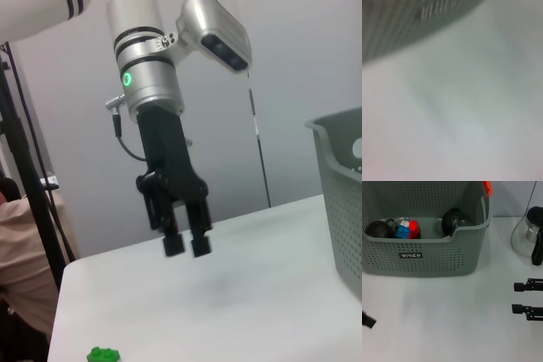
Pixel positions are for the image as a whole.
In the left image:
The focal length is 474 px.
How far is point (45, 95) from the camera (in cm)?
88.7
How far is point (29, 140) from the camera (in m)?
1.181
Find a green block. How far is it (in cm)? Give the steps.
Pixel: (104, 357)
Endpoints: (88, 354), (120, 359)
Size in pixels = sqrt((120 - 88)^2 + (359 - 354)^2) = 32 px
Real size: about 3.4 cm
Depth = focal length * real size / size in pixels = 474 * 3.4 / 32 = 50.4 cm
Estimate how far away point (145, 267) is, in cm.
72.9
